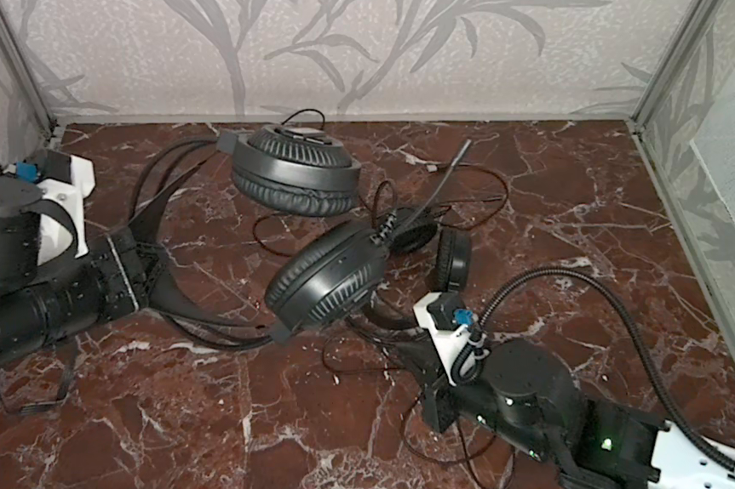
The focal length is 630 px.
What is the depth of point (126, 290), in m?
0.47
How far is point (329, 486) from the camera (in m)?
0.81
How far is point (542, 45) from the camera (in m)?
1.16
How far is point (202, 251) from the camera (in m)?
1.05
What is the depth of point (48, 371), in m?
0.92
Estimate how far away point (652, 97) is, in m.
1.22
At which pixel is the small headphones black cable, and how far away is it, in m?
(432, 167), 1.160 m
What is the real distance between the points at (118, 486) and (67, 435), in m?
0.10
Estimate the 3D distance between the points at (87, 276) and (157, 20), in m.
0.73
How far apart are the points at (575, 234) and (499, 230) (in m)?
0.13
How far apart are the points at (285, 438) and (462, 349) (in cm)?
33.7
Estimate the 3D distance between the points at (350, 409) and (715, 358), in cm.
55.0
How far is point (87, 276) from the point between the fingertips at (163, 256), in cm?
11.2
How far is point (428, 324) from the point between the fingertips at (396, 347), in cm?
11.6
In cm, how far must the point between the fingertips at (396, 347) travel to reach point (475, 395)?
13.1
